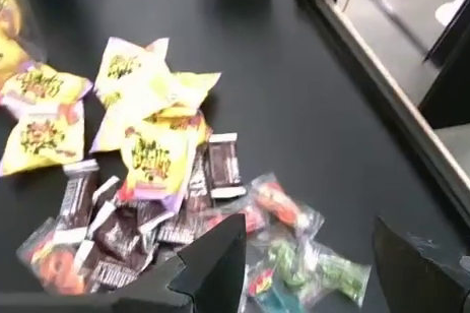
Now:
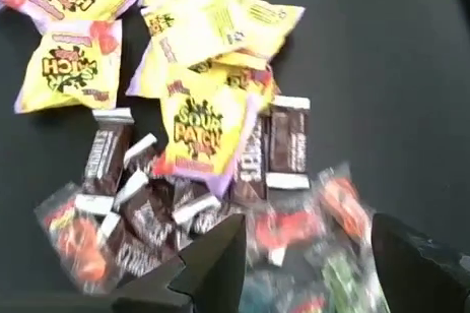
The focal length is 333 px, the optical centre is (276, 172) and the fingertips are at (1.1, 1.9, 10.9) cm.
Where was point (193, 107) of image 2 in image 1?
[145, 145]
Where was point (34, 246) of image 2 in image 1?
[18, 278]
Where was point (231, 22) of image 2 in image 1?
[167, 88]
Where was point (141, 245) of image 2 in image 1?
[114, 260]
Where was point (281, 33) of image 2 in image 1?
[205, 89]
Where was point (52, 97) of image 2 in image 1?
[29, 159]
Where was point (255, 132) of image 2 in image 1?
[197, 162]
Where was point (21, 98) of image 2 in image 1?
[2, 165]
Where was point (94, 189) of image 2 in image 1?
[70, 224]
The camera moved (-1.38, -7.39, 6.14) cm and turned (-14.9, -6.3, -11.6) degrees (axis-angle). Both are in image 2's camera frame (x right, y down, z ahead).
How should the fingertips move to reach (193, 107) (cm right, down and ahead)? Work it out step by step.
Same point in image 1: (145, 145)
Lens distortion: small
Corrected for the turn = (145, 145) rotated by (14.9, 6.3, 11.6) degrees = (196, 33)
Parallax in y = 33 - 107 = -74 px
Pixels from centre = 33 - 172 = -139 px
Depth = (focal length * move down - pixels from centre * move ahead) / parallax = (333 * (-7.39) - (-139) * 6.14) / (-74) = (-2460.87 - (-853.46)) / (-74) = -1607.41 / (-74) = 21.7 cm
Right of the camera = (x - centre x) * depth / focal length = (193 - 276) * 21.7 / 333 = -5.4 cm
Down from the camera = (y - centre y) * depth / focal length = (107 - 172) * 21.7 / 333 = -4.2 cm
Offset = (right, down, depth) - fingertips = (-5.4, -4.2, 21.7) - (1.1, 1.9, 10.9) = (-6.5, -6.1, 10.8) cm
Would the fingertips close on that exact spot? no
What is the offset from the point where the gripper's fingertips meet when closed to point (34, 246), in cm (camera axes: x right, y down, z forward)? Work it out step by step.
Same point in image 1: (18, 278)
Lens distortion: small
Corrected for the turn = (18, 278) rotated by (14.9, 6.3, 11.6) degrees = (72, 140)
Parallax in y = 140 - 246 = -106 px
Pixels from centre = 140 - 172 = -32 px
Depth = (focal length * move down - pixels from centre * move ahead) / parallax = (333 * (-7.39) - (-32) * 6.14) / (-106) = (-2460.87 - (-196.48)) / (-106) = -2264.39 / (-106) = 21.4 cm
Right of the camera ~ -15.9 cm
Down from the camera ~ 4.8 cm
Offset = (right, down, depth) - fingertips = (-15.9, 4.8, 21.4) - (1.1, 1.9, 10.9) = (-17.0, 2.9, 10.5) cm
Would the fingertips close on that exact spot? no
